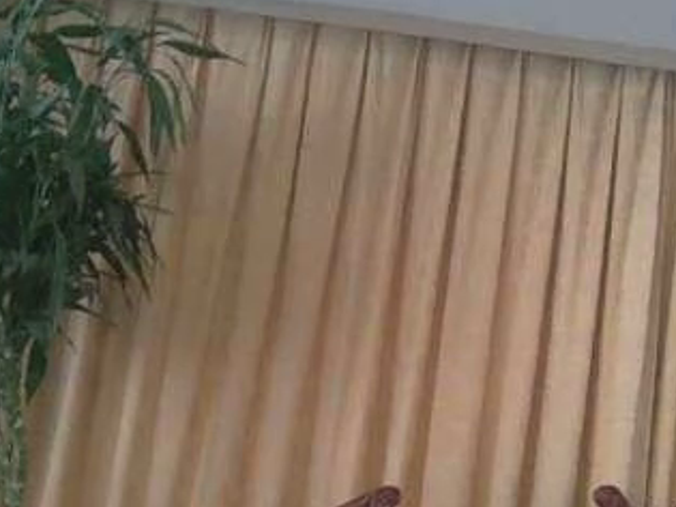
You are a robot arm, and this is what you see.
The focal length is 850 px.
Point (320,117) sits 281 centimeters from the camera.
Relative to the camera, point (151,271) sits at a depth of 264 centimeters.
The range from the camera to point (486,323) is 261 centimeters.
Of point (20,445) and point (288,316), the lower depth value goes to point (20,445).
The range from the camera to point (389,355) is 262 centimeters.
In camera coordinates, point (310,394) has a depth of 262 centimeters.
